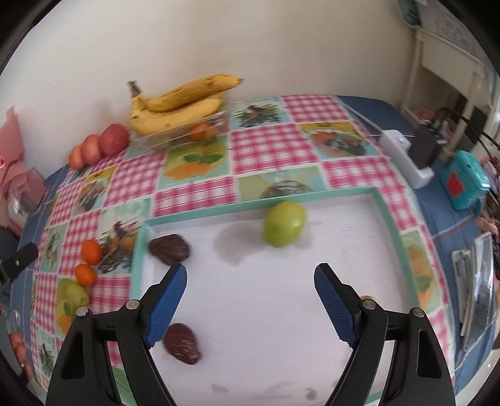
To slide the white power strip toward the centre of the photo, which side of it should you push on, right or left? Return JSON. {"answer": "right"}
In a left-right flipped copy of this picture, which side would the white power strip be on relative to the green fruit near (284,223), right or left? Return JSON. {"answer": "left"}
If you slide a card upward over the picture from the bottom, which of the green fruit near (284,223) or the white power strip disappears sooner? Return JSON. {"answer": "the green fruit"}
